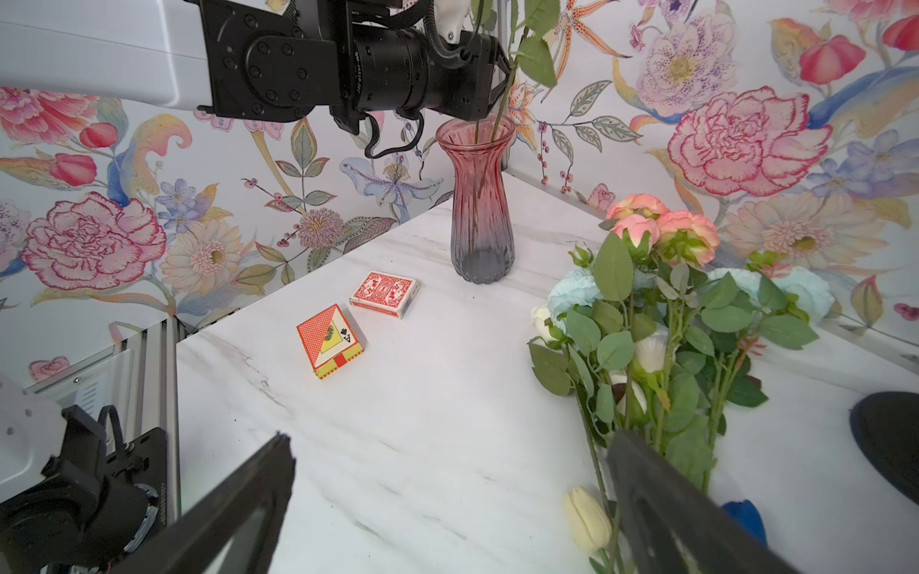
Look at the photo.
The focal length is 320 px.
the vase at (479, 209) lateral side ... right
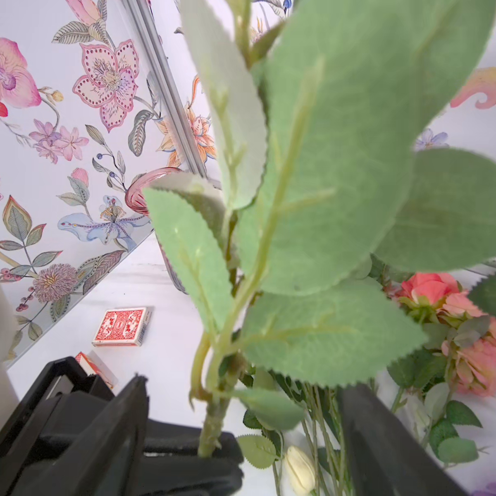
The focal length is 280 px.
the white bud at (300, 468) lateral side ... right
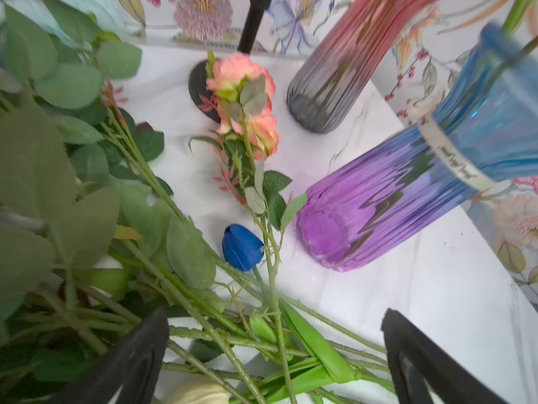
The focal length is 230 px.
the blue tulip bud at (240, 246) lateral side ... left
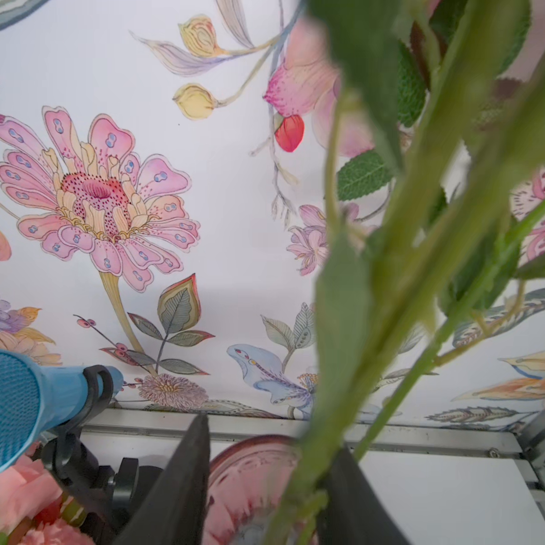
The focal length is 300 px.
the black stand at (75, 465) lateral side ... left
